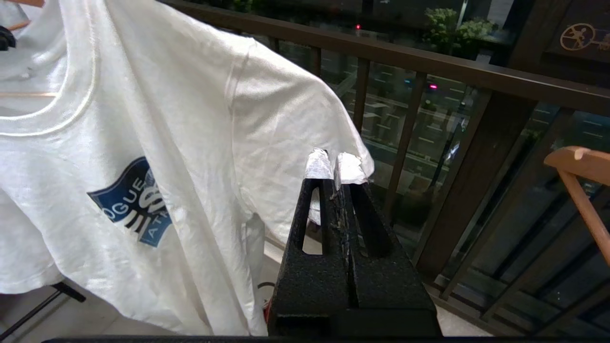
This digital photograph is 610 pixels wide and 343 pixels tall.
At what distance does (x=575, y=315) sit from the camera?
749 millimetres

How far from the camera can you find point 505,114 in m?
0.59

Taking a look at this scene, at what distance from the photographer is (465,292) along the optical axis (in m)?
0.94

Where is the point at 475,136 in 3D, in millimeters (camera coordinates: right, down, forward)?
(357, -75, 644)

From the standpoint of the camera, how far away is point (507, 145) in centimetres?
62.0

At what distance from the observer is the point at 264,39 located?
0.83 meters

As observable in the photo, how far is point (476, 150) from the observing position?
659mm

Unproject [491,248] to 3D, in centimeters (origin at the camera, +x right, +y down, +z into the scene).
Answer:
(48.4, 19.9, 79.8)

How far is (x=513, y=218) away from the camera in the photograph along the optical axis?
0.71 m

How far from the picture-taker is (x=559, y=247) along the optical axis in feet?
2.21

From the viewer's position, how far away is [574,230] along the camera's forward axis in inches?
25.10
